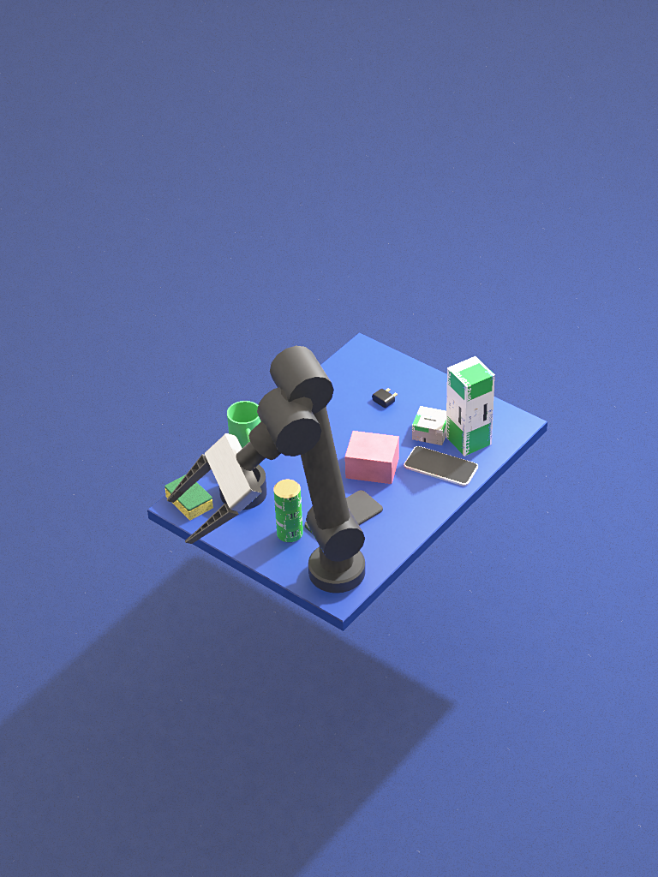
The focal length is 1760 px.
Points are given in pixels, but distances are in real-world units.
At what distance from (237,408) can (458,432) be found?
1.538 feet

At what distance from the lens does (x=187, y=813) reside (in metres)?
3.86

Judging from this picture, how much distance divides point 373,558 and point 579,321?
1789mm

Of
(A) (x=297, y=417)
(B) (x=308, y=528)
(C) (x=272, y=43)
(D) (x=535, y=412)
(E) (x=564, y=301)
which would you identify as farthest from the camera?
(C) (x=272, y=43)

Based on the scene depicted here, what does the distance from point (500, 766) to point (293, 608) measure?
26.56 inches

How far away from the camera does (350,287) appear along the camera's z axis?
17.146ft

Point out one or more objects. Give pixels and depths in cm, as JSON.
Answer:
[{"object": "can", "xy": [288, 510], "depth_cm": 347.8}]

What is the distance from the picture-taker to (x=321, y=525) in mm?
3347

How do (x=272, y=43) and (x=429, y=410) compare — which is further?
(x=272, y=43)

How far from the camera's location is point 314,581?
3442 millimetres

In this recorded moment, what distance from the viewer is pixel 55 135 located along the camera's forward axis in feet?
19.30

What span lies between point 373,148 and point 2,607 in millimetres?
2201

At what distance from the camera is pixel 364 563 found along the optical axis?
135.90 inches

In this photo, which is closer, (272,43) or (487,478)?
(487,478)

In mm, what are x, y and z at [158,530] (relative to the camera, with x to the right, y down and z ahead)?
(-436, 236, 4504)

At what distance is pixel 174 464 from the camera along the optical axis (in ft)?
15.37

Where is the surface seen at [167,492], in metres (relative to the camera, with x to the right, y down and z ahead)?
(-0.333, 0.111, 3.630)

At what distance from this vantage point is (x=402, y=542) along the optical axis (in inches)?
139.21
